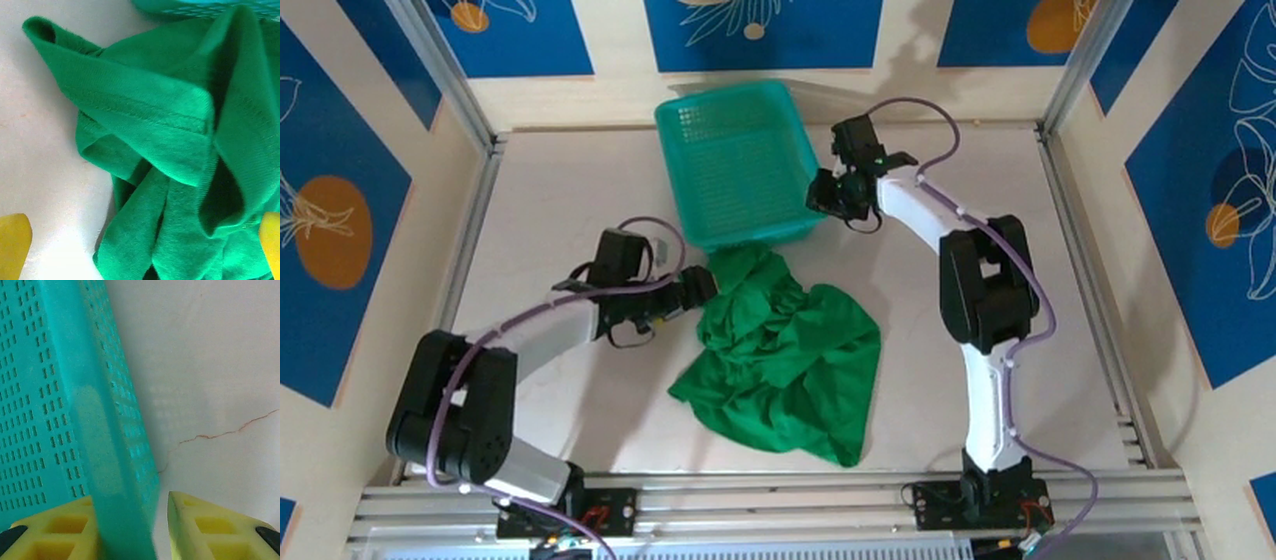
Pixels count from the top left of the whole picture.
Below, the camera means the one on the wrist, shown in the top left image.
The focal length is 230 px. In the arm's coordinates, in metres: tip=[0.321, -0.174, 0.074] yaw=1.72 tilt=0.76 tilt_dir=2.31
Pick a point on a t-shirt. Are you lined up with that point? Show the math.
T-shirt: at (157, 116)
Spot straight below the gripper: (87, 194)
Gap right in the image ≈ 0.010 m
Gap up in the image ≈ 0.044 m
Image right, in the arm's axes = (cos(yaw), sin(yaw)) = (cos(1.72), sin(1.72)) = (-0.149, 0.989)
Image up, in the arm's axes = (-sin(yaw), cos(yaw)) = (-0.989, -0.149)
Move = gap right × image right + gap up × image up = 0.010 × (-0.149, 0.989) + 0.044 × (-0.989, -0.149) = (-0.045, 0.003) m
Target = tip + move = (0.321, -0.174) + (-0.045, 0.003) = (0.276, -0.171) m
Distance to move = √((-0.045)² + 0.003²) = 0.045 m
Lined up (within 0.02 m)? 0.045 ≥ 0.02, so no
